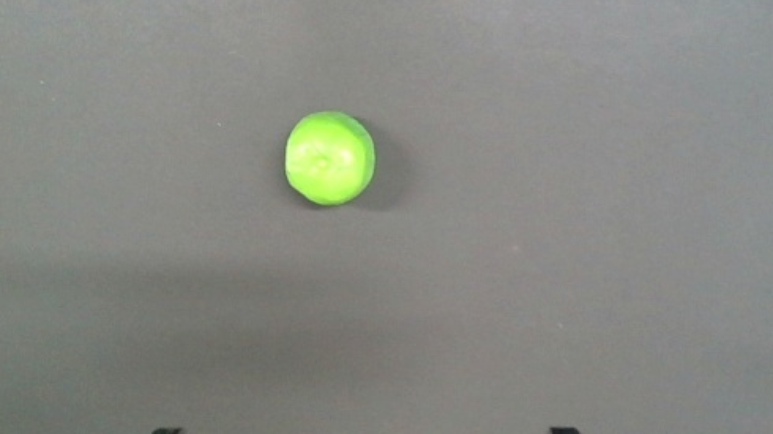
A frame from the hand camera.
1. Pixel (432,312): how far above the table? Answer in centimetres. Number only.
0.0
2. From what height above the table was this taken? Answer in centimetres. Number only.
54.3
